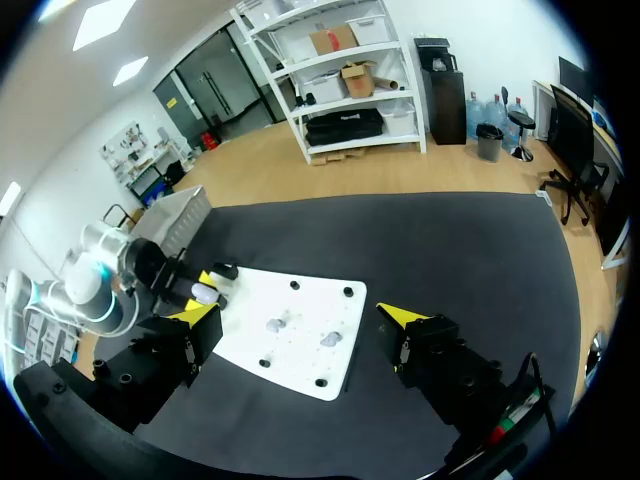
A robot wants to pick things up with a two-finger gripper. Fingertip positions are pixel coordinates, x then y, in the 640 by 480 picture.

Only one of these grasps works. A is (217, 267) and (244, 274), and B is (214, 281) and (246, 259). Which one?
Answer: A

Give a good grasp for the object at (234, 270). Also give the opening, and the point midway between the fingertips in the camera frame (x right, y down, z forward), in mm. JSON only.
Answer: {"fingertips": [[229, 286], [242, 264]], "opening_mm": 47, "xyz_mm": [-124, 74, 357]}

